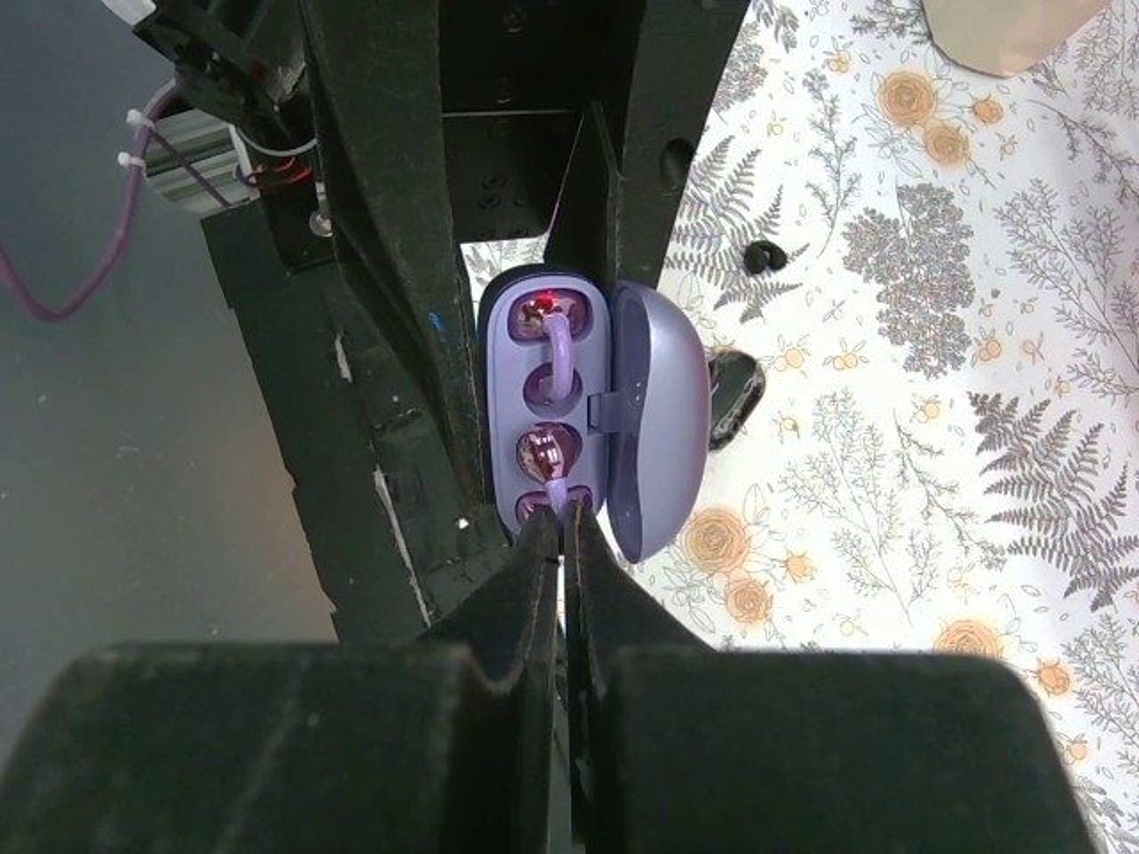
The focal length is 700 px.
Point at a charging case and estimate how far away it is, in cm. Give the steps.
Location: (638, 404)
Opposite edges: (488, 413), (709, 413)
Span in pixels = 709 − 488 = 221 px
Actual span ≈ 4.7 cm
Depth = focal length × actual span ÷ span in pixels = 700 × 4.7 ÷ 221 = 14.9 cm
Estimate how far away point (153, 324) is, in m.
0.446
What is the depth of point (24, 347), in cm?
44.3
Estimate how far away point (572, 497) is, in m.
0.161
